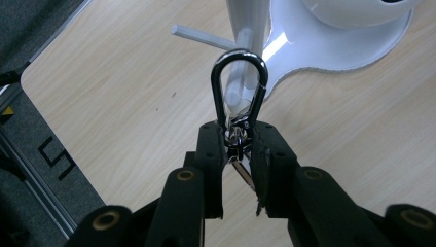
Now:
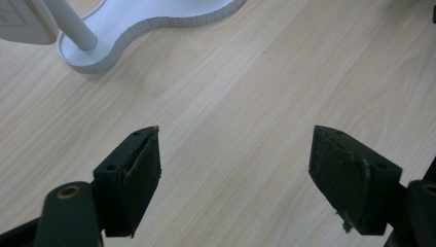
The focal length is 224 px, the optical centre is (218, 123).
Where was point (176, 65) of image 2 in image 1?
[316, 107]
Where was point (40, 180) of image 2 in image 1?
hidden
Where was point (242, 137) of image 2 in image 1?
[360, 173]
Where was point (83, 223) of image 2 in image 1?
on the gripper
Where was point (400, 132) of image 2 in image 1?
out of view
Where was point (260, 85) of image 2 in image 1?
[384, 135]
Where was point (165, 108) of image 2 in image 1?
[303, 141]
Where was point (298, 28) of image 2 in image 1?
[433, 86]
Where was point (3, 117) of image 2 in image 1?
[188, 129]
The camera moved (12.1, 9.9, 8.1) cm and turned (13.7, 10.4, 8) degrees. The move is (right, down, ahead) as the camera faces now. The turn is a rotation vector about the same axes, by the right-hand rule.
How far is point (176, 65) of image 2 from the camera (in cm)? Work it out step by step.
Match in image 1: (316, 107)
Lens distortion: small
With the camera's turn undone = (316, 107) rotated by (-13.7, -10.4, -8) degrees = (272, 150)
Parallax in x = 272 - 176 = 96 px
Pixels from centre = 272 - 218 = 54 px
Depth = (focal length * move right - pixels from centre * move ahead) / parallax = (224 * 12.1 - 54 * 8.1) / 96 = (2710.4 - 437.4) / 96 = 2273 / 96 = 23.7 cm
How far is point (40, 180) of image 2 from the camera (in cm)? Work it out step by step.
Match in image 1: hidden, so can't triangulate
Depth: about 20.6 cm
